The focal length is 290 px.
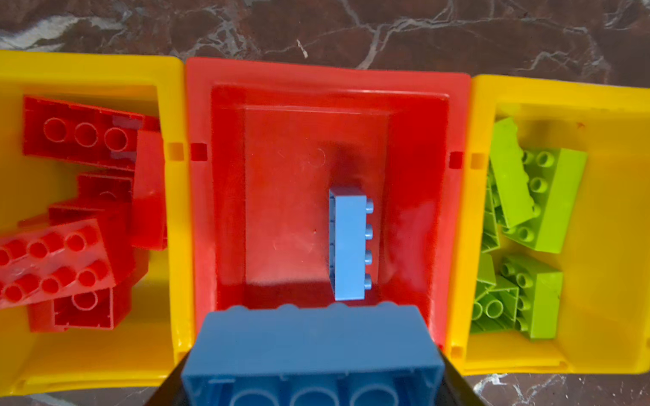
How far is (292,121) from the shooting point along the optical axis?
0.628 feet

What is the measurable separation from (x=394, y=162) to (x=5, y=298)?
0.21 metres

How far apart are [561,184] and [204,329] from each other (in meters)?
0.22

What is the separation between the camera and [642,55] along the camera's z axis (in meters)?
0.21

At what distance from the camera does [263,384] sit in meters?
0.07

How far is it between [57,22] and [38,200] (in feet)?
0.34

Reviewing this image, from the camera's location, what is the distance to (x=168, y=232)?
12.1 centimetres

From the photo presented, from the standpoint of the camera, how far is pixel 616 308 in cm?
17.4

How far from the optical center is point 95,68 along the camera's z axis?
10.7 cm

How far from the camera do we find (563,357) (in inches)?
8.07

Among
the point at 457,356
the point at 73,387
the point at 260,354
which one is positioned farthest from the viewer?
the point at 73,387

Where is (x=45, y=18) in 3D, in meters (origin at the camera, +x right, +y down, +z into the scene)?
(-0.170, -0.105, 0.164)

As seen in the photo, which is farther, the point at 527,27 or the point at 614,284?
the point at 527,27

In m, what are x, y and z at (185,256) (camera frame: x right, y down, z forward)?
(-0.061, 0.022, 0.123)

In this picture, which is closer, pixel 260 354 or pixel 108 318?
pixel 260 354

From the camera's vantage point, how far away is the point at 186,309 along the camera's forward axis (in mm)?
128

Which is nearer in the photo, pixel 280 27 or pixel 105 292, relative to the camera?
pixel 105 292

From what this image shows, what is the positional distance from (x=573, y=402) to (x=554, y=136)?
9.05 inches

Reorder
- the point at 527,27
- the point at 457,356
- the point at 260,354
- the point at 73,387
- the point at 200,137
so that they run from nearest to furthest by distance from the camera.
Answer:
the point at 260,354
the point at 200,137
the point at 457,356
the point at 73,387
the point at 527,27

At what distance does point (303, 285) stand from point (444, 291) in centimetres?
10.5

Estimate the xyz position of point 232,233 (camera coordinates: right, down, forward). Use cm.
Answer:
(-5.2, 1.6, 16.0)

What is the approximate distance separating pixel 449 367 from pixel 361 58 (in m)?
0.17

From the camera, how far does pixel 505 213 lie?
0.608ft
